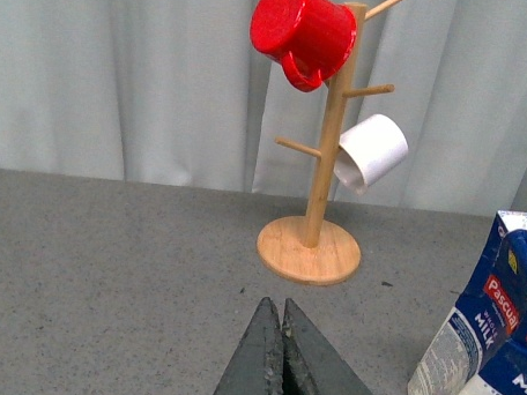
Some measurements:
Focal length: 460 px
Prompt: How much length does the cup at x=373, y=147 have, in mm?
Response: 88 mm

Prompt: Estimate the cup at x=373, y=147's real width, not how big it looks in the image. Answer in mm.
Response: 63 mm

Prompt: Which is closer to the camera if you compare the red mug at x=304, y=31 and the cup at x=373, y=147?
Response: the red mug

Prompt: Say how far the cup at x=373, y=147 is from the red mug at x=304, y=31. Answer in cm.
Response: 16.8 cm

